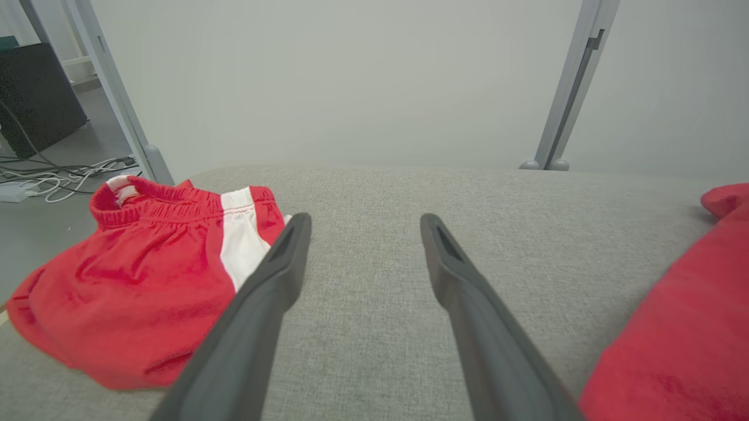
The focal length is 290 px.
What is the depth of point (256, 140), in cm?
70.5
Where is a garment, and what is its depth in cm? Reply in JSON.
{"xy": [118, 307], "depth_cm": 15.3}
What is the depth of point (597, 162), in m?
0.630
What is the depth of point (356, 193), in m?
0.313
